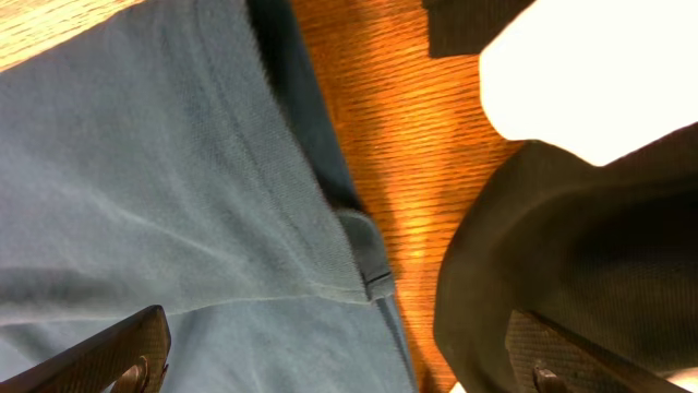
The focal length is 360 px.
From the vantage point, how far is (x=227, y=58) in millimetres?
109

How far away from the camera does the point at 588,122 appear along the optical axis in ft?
0.28

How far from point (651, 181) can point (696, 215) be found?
0.044 ft

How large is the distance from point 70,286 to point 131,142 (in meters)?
0.12

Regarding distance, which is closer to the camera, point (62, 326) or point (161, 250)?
point (161, 250)

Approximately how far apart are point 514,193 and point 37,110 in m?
0.21

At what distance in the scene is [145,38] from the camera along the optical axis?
0.401ft

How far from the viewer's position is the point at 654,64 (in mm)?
68

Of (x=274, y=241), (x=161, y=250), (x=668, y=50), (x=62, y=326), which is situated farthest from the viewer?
(x=62, y=326)

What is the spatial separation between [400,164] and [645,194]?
79 millimetres

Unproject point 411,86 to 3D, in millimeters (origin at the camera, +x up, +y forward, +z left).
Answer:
(41, 134, -25)

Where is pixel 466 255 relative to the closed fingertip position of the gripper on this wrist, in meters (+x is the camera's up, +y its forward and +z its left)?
(0.012, 0.038, -0.045)

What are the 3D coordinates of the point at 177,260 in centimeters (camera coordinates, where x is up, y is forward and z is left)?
(-3.2, 17.4, 8.3)

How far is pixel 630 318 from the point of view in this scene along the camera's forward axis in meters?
0.10

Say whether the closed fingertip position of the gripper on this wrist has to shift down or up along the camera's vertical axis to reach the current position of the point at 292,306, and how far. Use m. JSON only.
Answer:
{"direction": "down", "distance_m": 0.025}

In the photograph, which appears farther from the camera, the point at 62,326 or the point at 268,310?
the point at 62,326

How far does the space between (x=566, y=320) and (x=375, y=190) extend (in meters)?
0.08

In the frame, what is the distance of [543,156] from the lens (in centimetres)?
10.6

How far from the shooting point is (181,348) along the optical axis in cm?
22.7

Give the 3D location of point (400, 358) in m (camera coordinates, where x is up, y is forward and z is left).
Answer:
(-0.084, 0.182, -0.029)

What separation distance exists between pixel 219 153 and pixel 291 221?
37 millimetres

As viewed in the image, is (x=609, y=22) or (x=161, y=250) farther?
(x=161, y=250)

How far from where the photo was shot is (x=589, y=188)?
0.10m

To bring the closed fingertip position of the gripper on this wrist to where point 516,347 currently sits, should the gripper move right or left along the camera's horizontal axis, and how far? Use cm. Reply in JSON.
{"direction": "right", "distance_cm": 4.5}

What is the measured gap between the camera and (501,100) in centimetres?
8.1

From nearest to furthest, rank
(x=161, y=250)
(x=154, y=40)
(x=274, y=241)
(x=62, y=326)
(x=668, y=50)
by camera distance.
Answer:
(x=668, y=50)
(x=154, y=40)
(x=274, y=241)
(x=161, y=250)
(x=62, y=326)

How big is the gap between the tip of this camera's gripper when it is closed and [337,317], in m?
0.10
